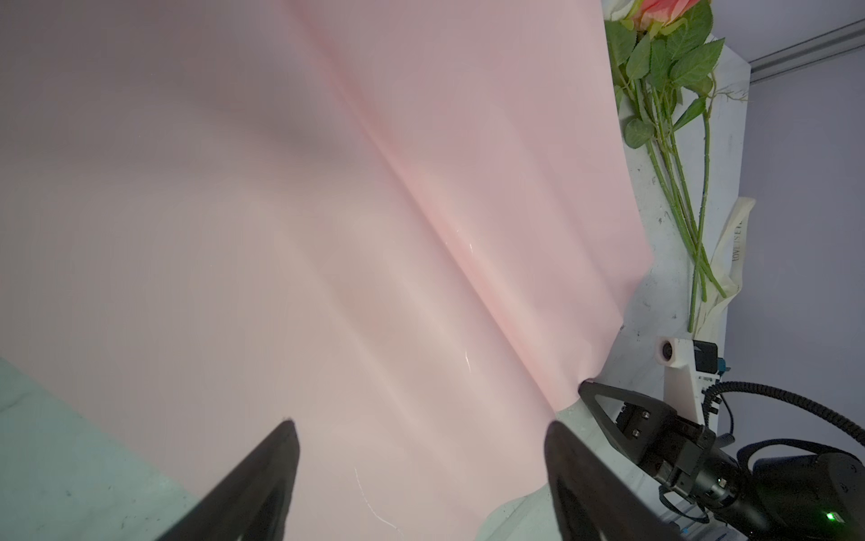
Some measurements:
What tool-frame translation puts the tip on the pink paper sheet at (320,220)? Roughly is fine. Left: 0.07 m, up: 0.02 m, forward: 0.15 m
